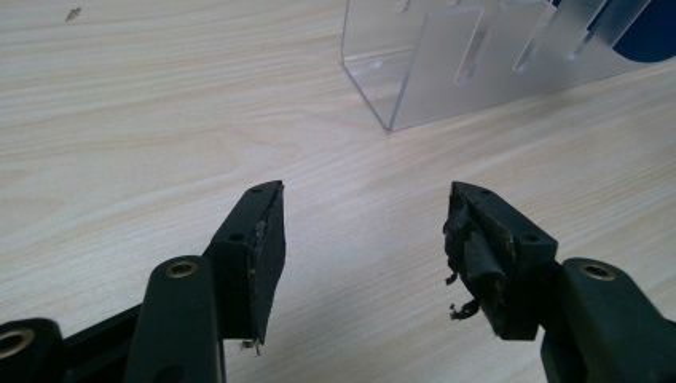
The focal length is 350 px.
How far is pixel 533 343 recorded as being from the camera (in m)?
0.128

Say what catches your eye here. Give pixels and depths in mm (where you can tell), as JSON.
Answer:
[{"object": "clear rack", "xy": [415, 72]}, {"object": "blue bag", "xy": [649, 40], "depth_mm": 190}]

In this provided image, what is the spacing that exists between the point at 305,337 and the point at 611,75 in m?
0.270

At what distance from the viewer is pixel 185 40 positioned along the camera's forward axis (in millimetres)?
214

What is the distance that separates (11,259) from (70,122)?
0.235ft

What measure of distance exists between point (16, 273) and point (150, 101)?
0.098 meters

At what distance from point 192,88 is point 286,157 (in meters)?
0.071

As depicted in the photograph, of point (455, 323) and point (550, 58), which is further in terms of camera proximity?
point (550, 58)

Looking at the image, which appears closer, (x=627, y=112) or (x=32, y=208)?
(x=32, y=208)

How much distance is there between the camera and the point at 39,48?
195mm

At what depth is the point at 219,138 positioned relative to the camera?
0.568 ft

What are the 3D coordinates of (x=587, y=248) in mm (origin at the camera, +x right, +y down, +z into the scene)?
(117, 26, 161)

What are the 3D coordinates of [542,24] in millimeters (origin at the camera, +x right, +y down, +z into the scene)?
(98, -80, 165)

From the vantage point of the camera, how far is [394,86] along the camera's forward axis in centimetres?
20.9

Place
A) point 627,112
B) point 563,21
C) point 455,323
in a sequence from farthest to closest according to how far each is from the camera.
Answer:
1. point 627,112
2. point 563,21
3. point 455,323

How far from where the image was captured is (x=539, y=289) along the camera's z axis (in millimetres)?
73

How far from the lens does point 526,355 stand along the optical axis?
0.130 metres

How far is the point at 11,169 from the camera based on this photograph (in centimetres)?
15.0
